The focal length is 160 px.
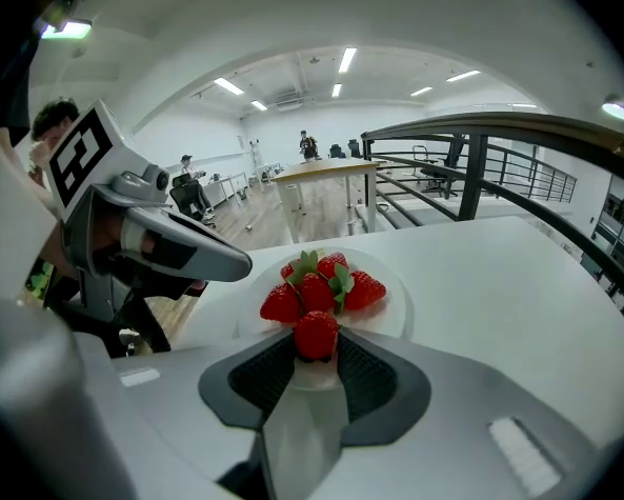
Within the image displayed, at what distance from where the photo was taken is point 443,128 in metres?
0.425

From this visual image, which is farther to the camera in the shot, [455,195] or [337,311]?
[455,195]

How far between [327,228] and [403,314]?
1866 millimetres

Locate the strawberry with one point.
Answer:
(317,334)

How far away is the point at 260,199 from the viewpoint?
3.945 metres

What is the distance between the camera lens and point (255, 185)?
5677 millimetres

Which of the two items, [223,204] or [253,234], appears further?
[223,204]

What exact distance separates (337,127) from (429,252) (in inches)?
261.87

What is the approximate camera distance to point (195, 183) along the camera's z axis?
2210 mm

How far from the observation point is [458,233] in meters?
0.183

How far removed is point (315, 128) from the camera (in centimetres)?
504.0

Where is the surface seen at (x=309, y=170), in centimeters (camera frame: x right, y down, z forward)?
(-2.1, -63.9, 118.1)

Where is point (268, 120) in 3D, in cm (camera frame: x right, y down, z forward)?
(-165.6, -483.3, 484.8)

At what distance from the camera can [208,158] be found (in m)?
3.703

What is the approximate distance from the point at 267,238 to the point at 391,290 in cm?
204.5

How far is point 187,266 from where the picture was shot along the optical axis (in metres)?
0.104

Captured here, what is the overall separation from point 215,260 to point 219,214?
163.93 inches

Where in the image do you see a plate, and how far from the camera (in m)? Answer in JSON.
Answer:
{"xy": [396, 303], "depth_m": 0.118}
